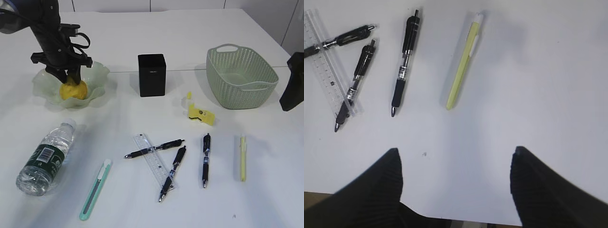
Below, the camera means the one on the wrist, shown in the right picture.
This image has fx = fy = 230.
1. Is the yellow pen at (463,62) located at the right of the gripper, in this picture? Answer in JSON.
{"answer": true}
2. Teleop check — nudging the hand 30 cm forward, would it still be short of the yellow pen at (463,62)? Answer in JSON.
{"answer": false}
